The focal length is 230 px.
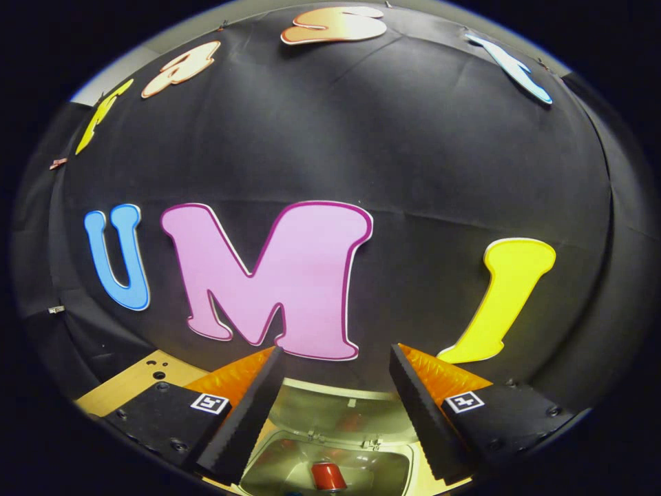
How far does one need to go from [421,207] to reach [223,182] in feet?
0.907

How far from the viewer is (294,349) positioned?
1.174 ft

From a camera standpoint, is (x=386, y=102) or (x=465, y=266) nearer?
(x=386, y=102)

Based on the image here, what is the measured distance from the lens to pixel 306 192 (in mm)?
278

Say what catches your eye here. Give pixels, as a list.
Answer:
- red pop can (328, 474)
- lid (335, 413)

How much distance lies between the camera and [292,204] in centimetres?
28.3

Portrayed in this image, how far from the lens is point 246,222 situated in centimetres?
29.9

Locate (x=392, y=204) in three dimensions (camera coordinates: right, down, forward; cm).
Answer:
(7.7, -6.1, 26.7)

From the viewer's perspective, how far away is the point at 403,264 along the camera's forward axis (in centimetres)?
28.6

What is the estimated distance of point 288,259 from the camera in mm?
304

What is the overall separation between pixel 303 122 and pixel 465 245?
285mm

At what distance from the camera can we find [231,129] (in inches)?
10.43

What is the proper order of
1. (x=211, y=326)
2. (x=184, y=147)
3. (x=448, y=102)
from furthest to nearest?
(x=211, y=326), (x=184, y=147), (x=448, y=102)

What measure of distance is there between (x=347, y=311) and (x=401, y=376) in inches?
8.41

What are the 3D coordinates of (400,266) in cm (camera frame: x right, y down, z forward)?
(9.3, 2.7, 28.7)

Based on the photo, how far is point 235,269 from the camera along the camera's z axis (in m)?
0.321

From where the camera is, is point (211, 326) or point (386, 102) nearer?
point (386, 102)

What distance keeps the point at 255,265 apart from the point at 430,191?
0.267 meters
